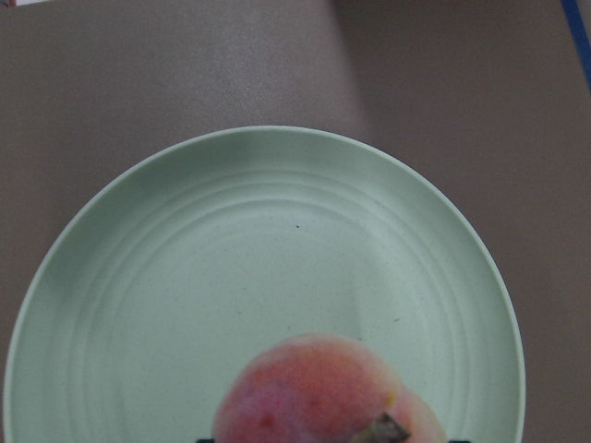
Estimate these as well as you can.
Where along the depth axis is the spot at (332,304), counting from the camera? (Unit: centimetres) 21.9cm
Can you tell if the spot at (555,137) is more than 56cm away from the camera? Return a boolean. false
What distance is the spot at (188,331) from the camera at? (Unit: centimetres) 21.2cm
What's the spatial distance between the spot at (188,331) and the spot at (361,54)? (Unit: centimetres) 18.6cm
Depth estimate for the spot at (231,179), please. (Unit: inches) 8.7in
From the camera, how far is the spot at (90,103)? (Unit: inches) 9.4in
